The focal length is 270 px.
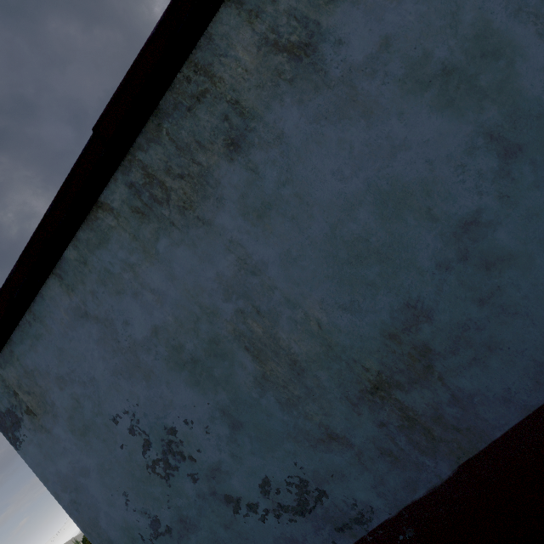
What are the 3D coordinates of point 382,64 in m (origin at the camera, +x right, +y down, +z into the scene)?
(0.66, -1.25, 1.64)

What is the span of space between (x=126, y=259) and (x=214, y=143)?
1.14 m

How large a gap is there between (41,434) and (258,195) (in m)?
3.00

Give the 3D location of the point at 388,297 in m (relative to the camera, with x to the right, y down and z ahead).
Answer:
(0.74, 0.16, 1.74)

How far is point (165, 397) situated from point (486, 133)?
282 centimetres

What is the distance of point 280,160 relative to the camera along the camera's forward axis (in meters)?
1.83

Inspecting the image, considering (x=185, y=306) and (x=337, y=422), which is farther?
(x=185, y=306)

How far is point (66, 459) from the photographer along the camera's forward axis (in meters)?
2.50

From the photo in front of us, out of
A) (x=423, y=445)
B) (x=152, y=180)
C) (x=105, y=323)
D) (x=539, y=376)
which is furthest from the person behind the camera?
(x=105, y=323)

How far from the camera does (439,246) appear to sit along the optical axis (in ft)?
5.40

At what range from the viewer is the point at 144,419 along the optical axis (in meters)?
2.26

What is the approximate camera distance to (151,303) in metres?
2.15

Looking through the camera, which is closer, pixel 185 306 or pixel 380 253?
pixel 380 253

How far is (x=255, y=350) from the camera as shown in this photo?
6.49ft

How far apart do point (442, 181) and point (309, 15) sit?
133cm

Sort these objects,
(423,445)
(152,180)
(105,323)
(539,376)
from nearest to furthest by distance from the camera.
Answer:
1. (539,376)
2. (423,445)
3. (152,180)
4. (105,323)

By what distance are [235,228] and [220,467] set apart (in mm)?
1858

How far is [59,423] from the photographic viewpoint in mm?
2488

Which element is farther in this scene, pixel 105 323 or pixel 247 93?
pixel 105 323

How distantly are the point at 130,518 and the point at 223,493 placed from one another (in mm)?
977

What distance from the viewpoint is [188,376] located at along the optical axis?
2129 mm

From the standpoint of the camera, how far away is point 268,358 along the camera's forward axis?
196cm

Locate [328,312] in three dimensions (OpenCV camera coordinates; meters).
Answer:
(0.38, 0.27, 1.83)
